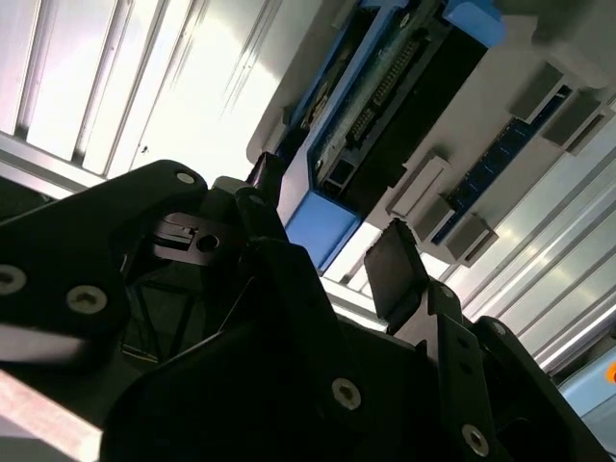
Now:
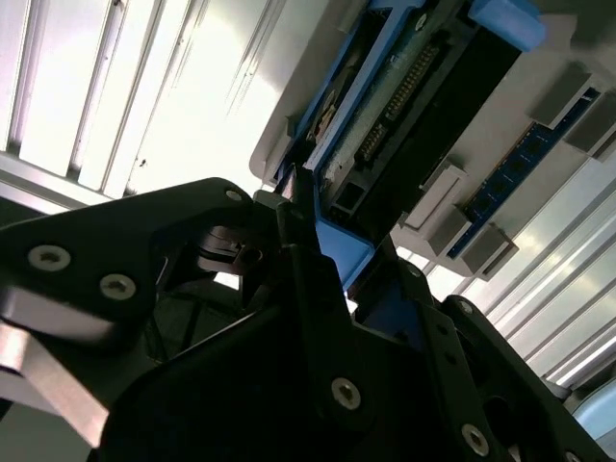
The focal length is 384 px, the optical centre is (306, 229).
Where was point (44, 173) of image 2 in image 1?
[50, 157]
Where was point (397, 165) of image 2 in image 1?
[377, 142]
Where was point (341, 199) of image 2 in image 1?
[333, 175]
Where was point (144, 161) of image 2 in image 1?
[146, 147]
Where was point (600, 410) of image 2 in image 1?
[576, 392]
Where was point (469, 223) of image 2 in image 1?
[452, 211]
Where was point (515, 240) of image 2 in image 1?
[496, 229]
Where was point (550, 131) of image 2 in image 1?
[527, 125]
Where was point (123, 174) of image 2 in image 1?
[126, 160]
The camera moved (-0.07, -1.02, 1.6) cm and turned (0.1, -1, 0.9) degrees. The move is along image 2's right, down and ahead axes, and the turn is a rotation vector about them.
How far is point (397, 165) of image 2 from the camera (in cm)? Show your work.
Same point in image 1: (377, 142)
Lens distortion: small
With the camera's turn undone = (377, 142) rotated by (-0.1, 1, -0.9) degrees = (383, 141)
Disparity in y = 141 - 165 = -24 px
Pixels from centre = 141 - 229 = -88 px
Depth = (focal length * move down - pixels from centre * move ahead) / disparity = (384 * (-1.02) - (-88) * 1.6) / (-24) = (-391.68 - (-140.8)) / (-24) = -250.88 / (-24) = 10.5 cm
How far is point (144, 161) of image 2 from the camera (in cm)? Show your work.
Same point in image 1: (146, 147)
Lens distortion: small
With the camera's turn undone = (146, 147) rotated by (-0.1, 1, -0.9) degrees = (153, 151)
Disparity in y = 151 - 161 = -10 px
Pixels from centre = 151 - 229 = -78 px
Depth = (focal length * move down - pixels from centre * move ahead) / disparity = (384 * (-1.02) - (-78) * 1.6) / (-10) = (-391.68 - (-124.8)) / (-10) = -266.88 / (-10) = 26.7 cm
